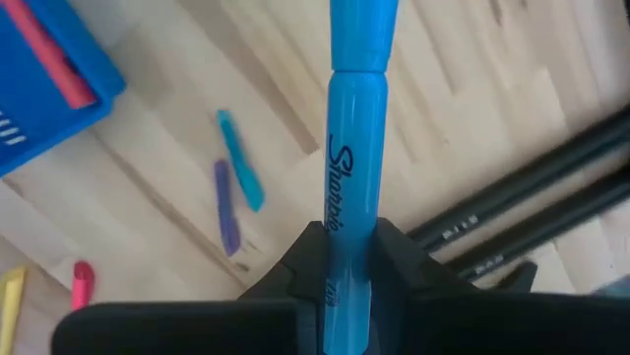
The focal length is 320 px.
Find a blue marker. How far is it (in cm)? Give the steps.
Position in the image: (356, 148)
Endpoints: (325, 176), (380, 178)
Size in the image = √((380 - 325)² + (178 - 176)²) = 55 px
Physical size ≈ 1.5 cm
Depth = focal length · physical size / size in the image = 320 · 1.5 / 55 = 8.7 cm
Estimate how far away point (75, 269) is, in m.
0.296
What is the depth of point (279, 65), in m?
0.243
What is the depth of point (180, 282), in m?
0.312
